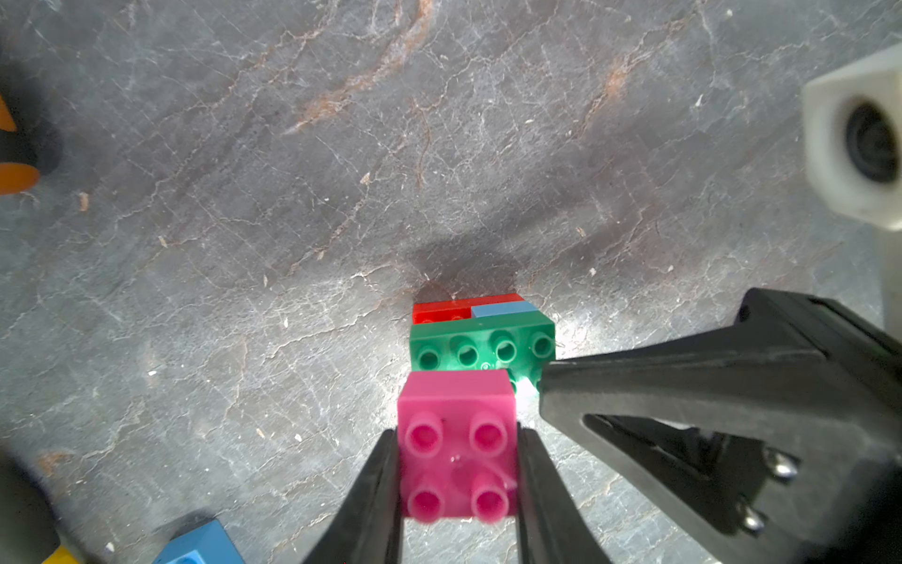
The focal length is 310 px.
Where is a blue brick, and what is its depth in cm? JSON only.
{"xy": [202, 547], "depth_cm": 17.7}
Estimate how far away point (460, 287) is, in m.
0.19
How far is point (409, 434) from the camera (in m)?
0.08
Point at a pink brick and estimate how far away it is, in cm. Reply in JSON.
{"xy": [455, 408], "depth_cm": 8.1}
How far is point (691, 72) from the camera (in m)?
0.18
